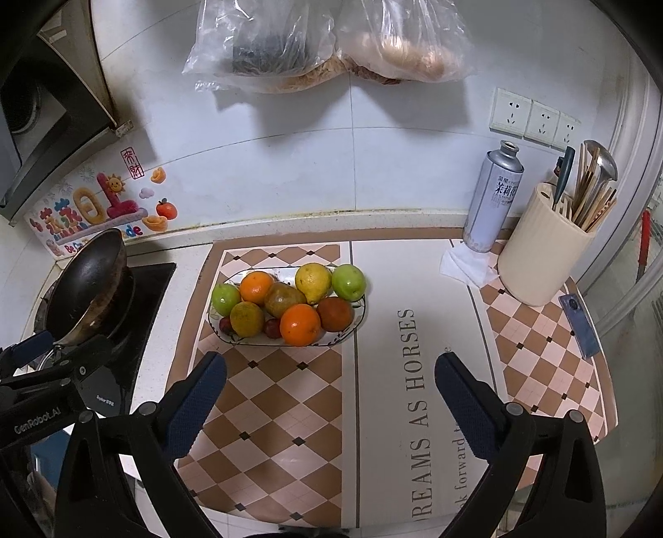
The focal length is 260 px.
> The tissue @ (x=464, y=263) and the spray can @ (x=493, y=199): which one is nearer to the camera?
The spray can
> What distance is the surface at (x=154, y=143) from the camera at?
Approx. 37.0 cm
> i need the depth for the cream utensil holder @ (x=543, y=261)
Approx. 32.6 cm
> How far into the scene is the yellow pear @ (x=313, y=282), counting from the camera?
Approx. 40.7 cm
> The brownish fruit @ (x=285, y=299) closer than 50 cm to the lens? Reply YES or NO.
YES
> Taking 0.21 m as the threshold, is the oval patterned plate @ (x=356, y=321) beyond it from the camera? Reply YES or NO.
YES
